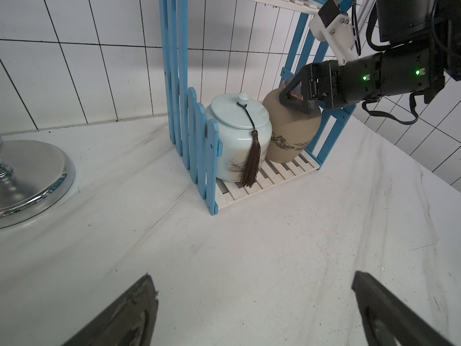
The correct sideways move for the gripper to avoid the tan jar at <292, 134> is to the left.
To line up with the pale blue jar at <233, 143>, the gripper should sidestep left.
